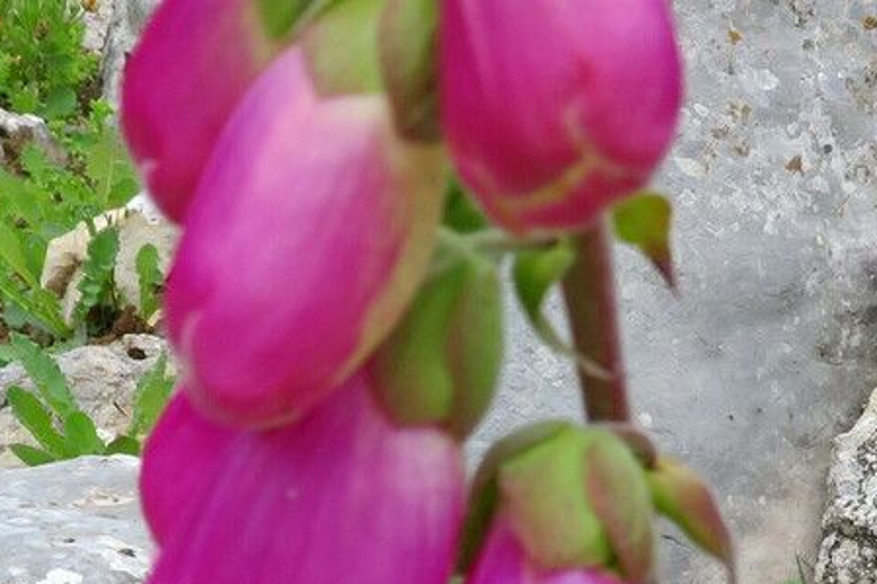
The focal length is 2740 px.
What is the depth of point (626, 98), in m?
0.182
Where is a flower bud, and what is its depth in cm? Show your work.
Position in the image: (299, 247)
Endpoints: (233, 422), (354, 94)
Size in pixels = √((354 − 233)² + (422 − 94)²) = 350 px
Physical size ≈ 2.4 cm
Depth = focal length × physical size / size in pixels = 2740 × 2.4 / 350 = 18.8 cm
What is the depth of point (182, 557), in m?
0.204
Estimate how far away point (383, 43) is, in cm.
19.3
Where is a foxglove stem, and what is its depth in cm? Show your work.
Position in the image: (596, 327)
Endpoints: (586, 231), (606, 420)
Size in pixels = √((606 − 586)² + (420 − 231)²) = 190 px
Physical size ≈ 1.5 cm
Depth = focal length × physical size / size in pixels = 2740 × 1.5 / 190 = 21.6 cm
